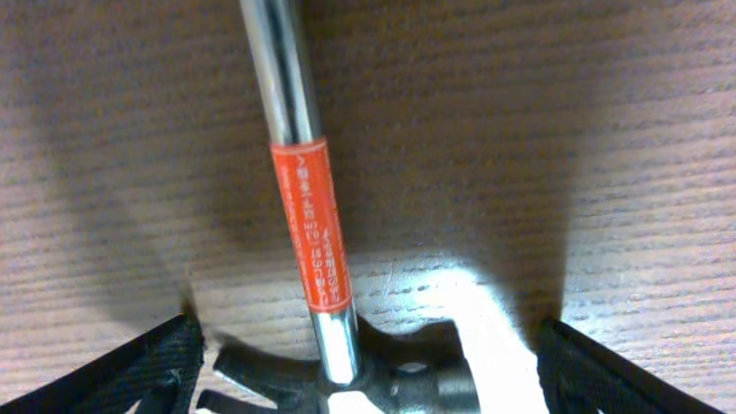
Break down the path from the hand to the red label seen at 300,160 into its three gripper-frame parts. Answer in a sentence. Shift 0 inches left, 2 inches up and 0 inches back.
